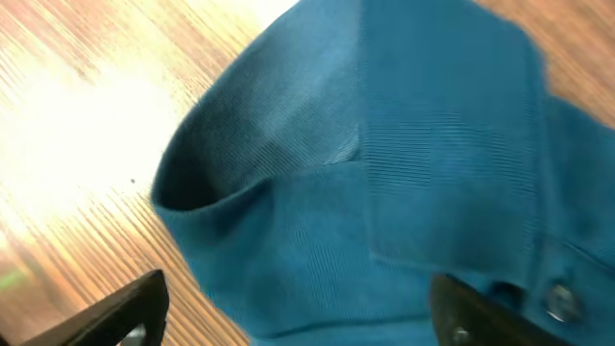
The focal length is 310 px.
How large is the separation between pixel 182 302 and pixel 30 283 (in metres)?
0.152

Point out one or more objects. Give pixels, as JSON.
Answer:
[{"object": "bunched blue shirt", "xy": [384, 163]}]

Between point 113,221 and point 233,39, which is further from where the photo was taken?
point 113,221

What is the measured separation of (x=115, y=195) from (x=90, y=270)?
75mm

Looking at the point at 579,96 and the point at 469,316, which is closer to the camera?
the point at 469,316

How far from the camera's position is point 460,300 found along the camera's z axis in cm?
7.7

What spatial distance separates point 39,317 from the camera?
0.918ft

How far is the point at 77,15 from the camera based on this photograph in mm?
211

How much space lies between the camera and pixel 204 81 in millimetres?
200

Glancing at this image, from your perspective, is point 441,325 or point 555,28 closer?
point 441,325

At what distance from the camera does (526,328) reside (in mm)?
61

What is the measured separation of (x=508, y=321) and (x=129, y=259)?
25.7 cm

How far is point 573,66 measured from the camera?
0.155 m

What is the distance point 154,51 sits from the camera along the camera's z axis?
0.668 ft

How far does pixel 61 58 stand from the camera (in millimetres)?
221

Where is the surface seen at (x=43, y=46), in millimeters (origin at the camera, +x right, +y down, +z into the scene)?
(-188, -90, 222)

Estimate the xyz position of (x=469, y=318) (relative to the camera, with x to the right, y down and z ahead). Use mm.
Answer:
(39, 35, 74)

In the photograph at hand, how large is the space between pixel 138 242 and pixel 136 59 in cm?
13.4
